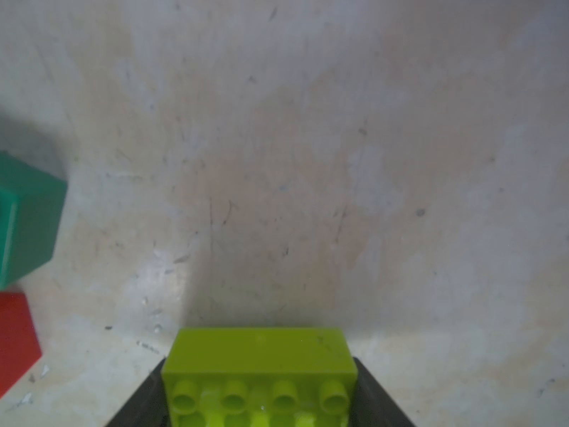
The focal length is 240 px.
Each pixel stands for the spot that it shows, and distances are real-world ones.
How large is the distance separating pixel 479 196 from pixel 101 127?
4.84 inches

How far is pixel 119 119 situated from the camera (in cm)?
6.8

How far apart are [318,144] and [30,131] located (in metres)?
0.087

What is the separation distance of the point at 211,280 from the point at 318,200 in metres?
0.048

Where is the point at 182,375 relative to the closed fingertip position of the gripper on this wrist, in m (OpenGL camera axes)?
(-0.024, 0.008, 0.021)

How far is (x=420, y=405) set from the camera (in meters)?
0.118

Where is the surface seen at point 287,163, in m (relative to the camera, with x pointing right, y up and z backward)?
(0.000, 0.015, -0.078)

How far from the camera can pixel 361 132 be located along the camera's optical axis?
77 mm

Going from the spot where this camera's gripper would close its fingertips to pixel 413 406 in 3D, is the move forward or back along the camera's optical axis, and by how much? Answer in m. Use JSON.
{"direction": "forward", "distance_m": 0.026}

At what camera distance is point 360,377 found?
78 millimetres

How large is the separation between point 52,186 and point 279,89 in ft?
0.239

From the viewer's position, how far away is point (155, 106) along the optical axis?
0.069 meters

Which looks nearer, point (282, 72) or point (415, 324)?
point (282, 72)

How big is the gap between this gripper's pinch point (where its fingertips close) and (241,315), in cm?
2.0

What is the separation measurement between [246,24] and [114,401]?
0.498ft

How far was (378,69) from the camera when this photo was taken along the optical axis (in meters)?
0.073

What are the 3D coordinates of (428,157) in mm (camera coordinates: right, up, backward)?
(45, 16, -82)

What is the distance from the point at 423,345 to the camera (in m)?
0.106

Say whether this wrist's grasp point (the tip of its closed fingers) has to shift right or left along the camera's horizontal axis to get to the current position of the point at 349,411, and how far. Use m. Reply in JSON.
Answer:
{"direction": "right", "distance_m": 0.030}

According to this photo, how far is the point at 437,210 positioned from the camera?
0.088 metres

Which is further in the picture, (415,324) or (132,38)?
(415,324)

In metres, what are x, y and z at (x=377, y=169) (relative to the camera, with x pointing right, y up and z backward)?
(0.029, 0.013, -0.081)

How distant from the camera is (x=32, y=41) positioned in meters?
0.061

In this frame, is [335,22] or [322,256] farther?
[322,256]

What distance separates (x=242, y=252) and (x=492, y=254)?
9.2 cm
